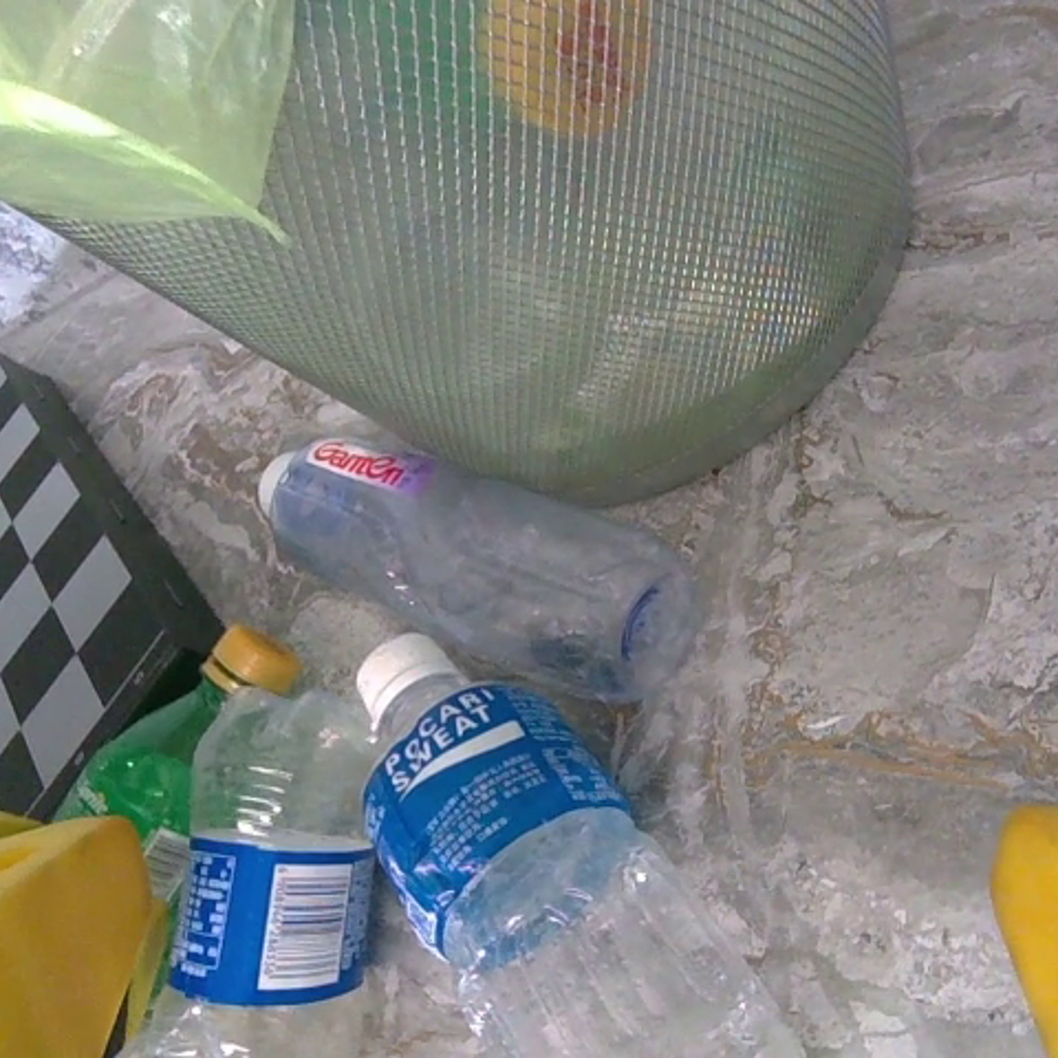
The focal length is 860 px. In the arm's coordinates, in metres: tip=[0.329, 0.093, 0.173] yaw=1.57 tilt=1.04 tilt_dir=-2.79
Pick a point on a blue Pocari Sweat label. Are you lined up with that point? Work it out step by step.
Blue Pocari Sweat label: at (486, 799)
Spot straight below the gripper: (891, 933)
Error right in the picture ≈ -0.078 m
Error up in the picture ≈ 0.031 m
Picture right, in the arm's axes = (cos(yaw), sin(yaw)) = (cos(1.57), sin(1.57)) = (0.001, 1.000)
Picture up, in the arm's axes = (-sin(yaw), cos(yaw)) = (-1.000, 0.001)
Move = error right * picture right + error up * picture up = -0.078 * (0.001, 1.000) + 0.031 * (-1.000, 0.001) = (-0.031, -0.078) m
Target = tip + move = (0.329, 0.093) + (-0.031, -0.078) = (0.298, 0.015) m
Distance to move = sqrt((-0.031)^2 + (-0.078)^2) = 0.084 m
Lined up (within 0.02 m)? 0.084 >= 0.02, so no
